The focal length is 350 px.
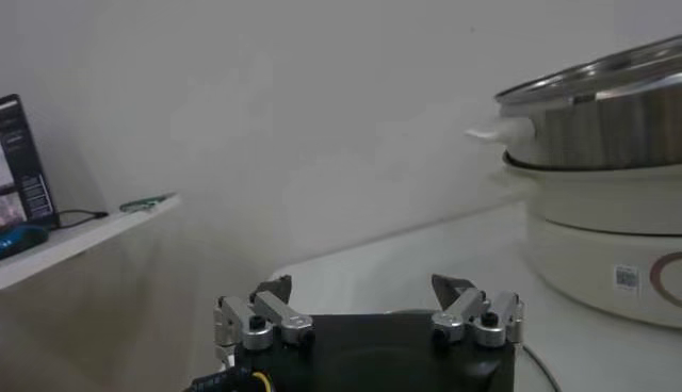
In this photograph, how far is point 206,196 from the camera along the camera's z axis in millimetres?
723

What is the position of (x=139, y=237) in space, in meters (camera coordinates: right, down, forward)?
(-0.448, 0.082, 0.758)

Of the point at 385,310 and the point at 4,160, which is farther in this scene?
the point at 4,160

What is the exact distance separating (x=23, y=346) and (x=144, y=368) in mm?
303

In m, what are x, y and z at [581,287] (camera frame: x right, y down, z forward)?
(0.226, 0.084, 0.331)

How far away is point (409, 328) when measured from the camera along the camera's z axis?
0.531ft

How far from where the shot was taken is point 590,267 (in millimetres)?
314

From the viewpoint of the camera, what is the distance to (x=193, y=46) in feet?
2.14

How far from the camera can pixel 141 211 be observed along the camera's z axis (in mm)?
504

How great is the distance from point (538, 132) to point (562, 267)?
0.455 feet

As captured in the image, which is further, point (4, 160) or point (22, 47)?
point (22, 47)

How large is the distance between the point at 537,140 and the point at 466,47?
363 millimetres

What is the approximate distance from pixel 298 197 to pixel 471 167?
13.42 inches

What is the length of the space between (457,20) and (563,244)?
1.459 ft

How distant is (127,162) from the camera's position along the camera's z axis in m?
0.72

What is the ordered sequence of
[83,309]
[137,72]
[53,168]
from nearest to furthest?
[137,72] < [53,168] < [83,309]

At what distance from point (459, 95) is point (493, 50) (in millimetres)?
93

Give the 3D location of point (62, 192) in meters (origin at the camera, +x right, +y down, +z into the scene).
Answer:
(-0.610, -0.015, 0.749)

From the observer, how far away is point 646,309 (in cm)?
28.6

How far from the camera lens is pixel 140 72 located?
675 mm

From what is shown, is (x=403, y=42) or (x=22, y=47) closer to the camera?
(x=403, y=42)

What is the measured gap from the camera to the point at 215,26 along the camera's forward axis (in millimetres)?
642

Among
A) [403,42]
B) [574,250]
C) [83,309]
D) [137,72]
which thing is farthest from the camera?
[83,309]
